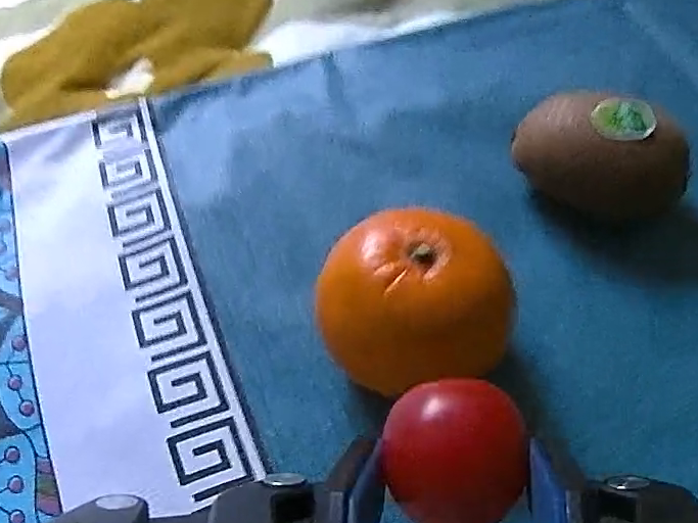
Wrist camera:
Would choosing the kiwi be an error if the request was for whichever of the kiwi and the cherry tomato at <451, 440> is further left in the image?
yes

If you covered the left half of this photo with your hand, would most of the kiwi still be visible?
yes

